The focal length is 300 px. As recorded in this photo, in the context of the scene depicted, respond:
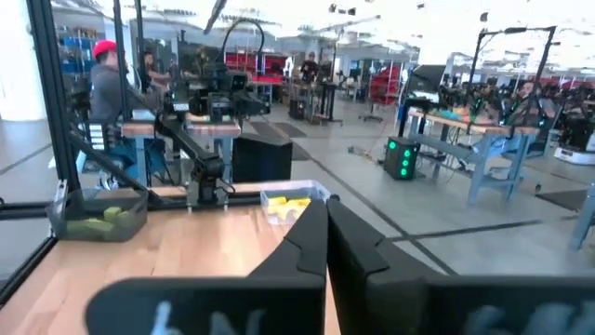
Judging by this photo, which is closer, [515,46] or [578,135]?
[515,46]

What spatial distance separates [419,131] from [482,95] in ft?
2.75

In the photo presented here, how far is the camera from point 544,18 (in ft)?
14.41

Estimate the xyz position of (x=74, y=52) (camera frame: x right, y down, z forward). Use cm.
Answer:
(-311.0, -161.3, 425.1)

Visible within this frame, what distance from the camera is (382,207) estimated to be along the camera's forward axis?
2.99 metres

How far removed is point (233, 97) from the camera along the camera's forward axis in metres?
0.75

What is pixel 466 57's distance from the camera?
492.7 cm

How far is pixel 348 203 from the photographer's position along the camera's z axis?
9.929ft

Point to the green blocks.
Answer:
(107,216)

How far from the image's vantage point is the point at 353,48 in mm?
5370

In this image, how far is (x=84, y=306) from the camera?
0.54m

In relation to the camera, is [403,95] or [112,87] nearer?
[112,87]

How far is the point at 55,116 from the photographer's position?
29.84 inches

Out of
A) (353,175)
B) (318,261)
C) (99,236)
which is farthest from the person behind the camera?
(353,175)

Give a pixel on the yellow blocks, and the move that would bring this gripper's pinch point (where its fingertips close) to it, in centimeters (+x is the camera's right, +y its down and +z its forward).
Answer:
[290,207], offset (-2.4, 9.8, 78.0)

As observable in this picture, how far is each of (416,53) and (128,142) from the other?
4.87 meters

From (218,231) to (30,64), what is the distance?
5361 millimetres

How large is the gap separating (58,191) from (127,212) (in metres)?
0.23

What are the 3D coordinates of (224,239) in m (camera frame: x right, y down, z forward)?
(-0.181, 0.187, 0.782)
